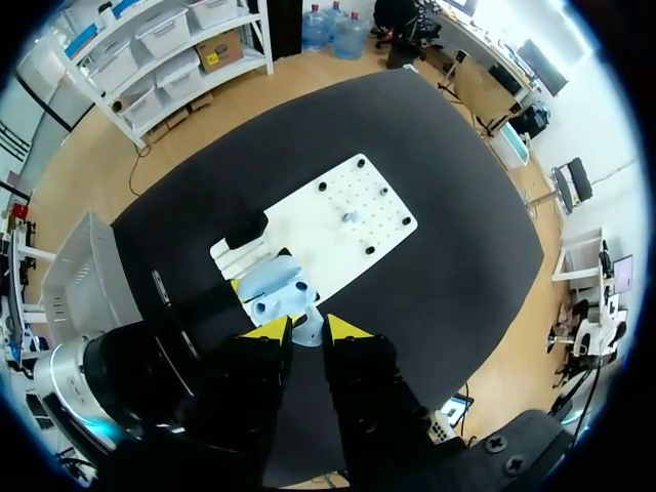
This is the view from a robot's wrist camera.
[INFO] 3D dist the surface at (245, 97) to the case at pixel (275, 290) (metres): 1.587
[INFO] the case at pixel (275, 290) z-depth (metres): 0.148
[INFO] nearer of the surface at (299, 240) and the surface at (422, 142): surface at (299, 240)
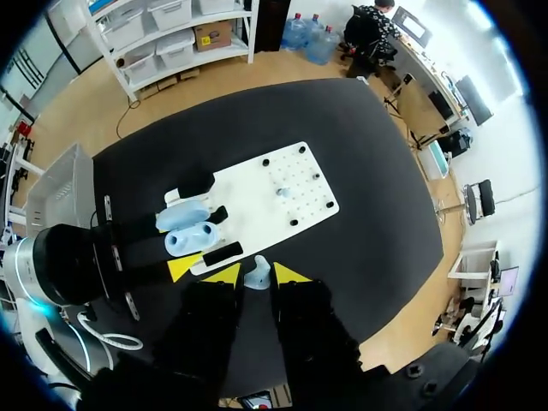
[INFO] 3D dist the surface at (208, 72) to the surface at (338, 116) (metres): 1.466
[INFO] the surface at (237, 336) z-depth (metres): 0.266
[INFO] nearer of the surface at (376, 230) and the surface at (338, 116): surface at (376, 230)
